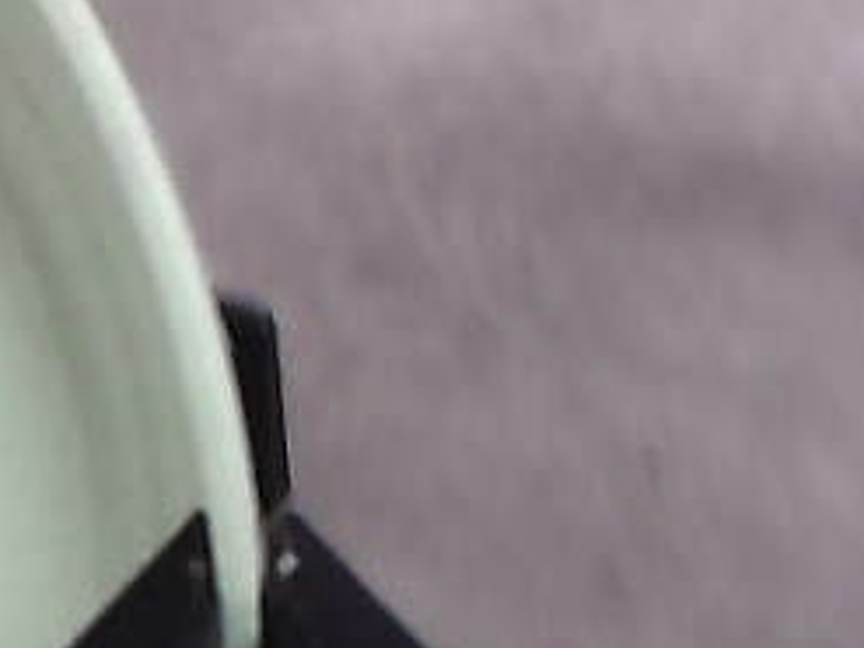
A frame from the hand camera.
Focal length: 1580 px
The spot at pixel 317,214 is 0 mm above the tabletop.
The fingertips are 291 mm off the tabletop.
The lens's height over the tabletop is 392 mm.
